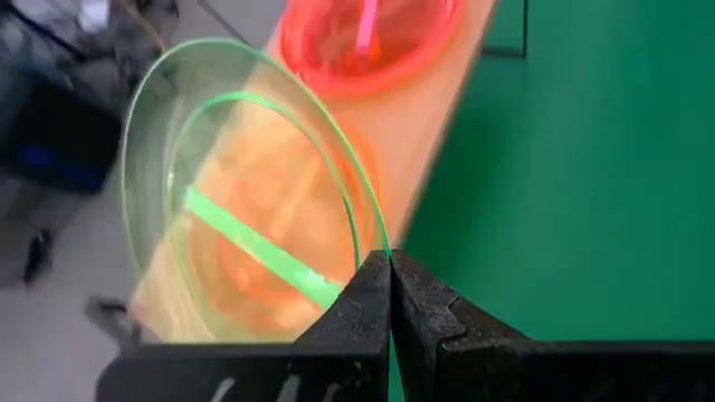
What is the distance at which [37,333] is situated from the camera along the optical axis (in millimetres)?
1811

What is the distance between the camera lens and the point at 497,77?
392 mm

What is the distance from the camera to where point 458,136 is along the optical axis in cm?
38.8

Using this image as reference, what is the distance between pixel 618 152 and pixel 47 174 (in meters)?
2.403

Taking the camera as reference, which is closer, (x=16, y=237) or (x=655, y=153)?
(x=655, y=153)

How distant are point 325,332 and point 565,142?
0.357 metres

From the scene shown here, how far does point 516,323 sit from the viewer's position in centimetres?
30.7

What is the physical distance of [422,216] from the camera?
373 millimetres

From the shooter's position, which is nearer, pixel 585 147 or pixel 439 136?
pixel 439 136

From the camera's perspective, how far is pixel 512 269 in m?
0.322

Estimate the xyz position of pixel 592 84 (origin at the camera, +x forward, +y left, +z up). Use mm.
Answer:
(350, -227, 118)

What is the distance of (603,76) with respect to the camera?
0.348 m

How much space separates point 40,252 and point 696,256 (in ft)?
8.896

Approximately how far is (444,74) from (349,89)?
6.9cm

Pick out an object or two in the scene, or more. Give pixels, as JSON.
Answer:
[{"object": "green plate", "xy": [241, 201]}]

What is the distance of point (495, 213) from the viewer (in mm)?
345

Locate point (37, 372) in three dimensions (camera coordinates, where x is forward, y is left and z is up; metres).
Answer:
(1.717, 1.547, -0.805)
